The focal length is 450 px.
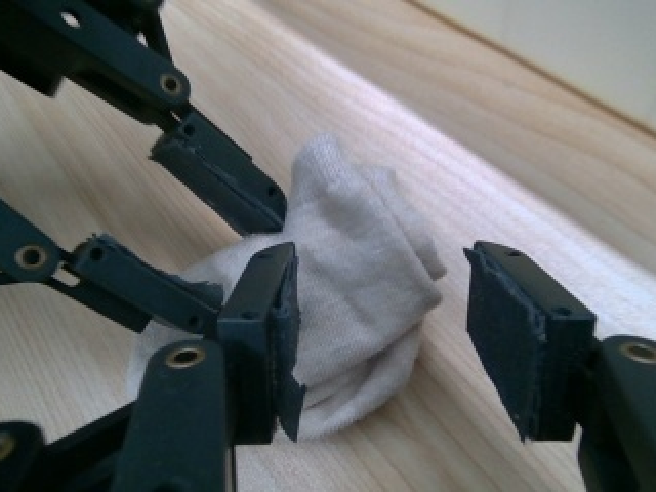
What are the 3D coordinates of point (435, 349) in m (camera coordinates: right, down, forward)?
(0.032, 0.031, 0.131)

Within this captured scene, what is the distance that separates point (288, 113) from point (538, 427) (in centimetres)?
14.8

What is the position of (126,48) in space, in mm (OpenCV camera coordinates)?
(-47, -46, 105)

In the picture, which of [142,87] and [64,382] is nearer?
[142,87]

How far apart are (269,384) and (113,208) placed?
0.467 ft

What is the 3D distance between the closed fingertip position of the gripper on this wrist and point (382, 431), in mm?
46

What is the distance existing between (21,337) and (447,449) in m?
0.153

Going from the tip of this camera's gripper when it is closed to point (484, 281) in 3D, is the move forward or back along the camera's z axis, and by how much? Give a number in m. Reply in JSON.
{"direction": "back", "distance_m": 0.024}

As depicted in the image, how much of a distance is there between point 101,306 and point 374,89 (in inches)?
5.04

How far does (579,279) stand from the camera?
0.426 feet

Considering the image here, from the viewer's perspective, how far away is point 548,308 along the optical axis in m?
0.067

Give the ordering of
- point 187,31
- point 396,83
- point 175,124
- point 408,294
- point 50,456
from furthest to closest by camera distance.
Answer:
point 187,31
point 396,83
point 175,124
point 408,294
point 50,456

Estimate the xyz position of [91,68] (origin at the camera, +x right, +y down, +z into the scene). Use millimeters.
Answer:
(-57, -43, 109)

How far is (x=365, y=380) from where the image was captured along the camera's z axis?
117mm

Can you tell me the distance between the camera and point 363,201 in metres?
0.090

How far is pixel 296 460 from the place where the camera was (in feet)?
0.415

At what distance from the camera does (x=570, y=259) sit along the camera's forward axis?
0.133 metres

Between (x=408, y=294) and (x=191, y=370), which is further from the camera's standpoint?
(x=408, y=294)

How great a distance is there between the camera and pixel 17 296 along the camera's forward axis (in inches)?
6.83

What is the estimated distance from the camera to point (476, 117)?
0.529 ft

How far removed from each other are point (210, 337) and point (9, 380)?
98 mm

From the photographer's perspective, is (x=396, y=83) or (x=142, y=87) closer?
(x=142, y=87)

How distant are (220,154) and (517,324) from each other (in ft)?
0.277

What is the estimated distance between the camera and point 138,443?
50 mm

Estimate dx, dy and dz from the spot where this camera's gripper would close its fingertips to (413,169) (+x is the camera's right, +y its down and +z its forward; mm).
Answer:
(17, -36, 46)

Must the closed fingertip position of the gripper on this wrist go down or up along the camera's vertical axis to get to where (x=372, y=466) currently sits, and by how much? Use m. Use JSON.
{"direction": "down", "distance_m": 0.052}

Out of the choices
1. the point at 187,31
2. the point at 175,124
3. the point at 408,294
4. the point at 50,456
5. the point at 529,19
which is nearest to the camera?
the point at 50,456
